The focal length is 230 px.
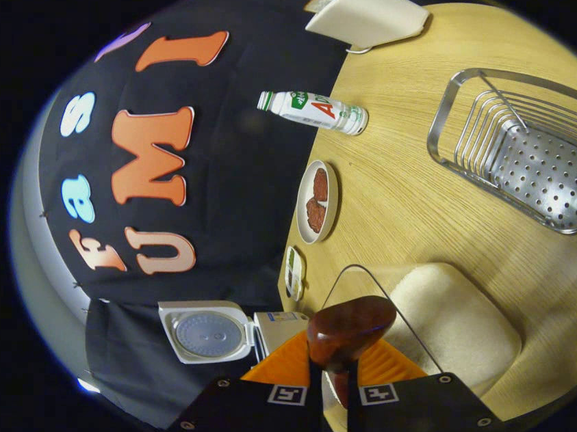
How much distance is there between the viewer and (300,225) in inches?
22.93

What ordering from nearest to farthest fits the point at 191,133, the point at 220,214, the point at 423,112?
the point at 423,112 → the point at 191,133 → the point at 220,214

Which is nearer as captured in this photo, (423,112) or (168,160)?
(423,112)

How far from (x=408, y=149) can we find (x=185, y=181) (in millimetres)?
668

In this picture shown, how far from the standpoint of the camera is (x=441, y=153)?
0.189m

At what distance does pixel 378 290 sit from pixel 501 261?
19.6cm

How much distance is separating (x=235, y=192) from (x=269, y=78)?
1.442 feet

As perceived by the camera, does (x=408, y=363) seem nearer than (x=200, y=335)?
Yes

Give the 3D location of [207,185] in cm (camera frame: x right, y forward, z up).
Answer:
(-28.1, 71.0, 11.8)

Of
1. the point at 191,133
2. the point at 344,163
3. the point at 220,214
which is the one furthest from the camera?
the point at 220,214

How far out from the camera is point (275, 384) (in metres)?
0.063

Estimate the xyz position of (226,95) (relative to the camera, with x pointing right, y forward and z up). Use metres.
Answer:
(-0.201, 0.542, 0.401)

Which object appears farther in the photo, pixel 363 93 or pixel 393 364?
pixel 363 93

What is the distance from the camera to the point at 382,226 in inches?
11.54

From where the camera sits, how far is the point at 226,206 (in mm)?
778

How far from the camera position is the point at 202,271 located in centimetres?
91.6

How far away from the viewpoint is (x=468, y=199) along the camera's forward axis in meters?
0.156

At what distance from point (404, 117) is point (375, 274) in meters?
0.265

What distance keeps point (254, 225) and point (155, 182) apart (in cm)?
42.6

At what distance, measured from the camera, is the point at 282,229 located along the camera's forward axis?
2.952 feet

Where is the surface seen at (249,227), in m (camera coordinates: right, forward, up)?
(-0.154, 0.854, -0.048)

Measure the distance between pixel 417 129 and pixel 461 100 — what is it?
0.080m

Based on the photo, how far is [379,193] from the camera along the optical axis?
30.6cm
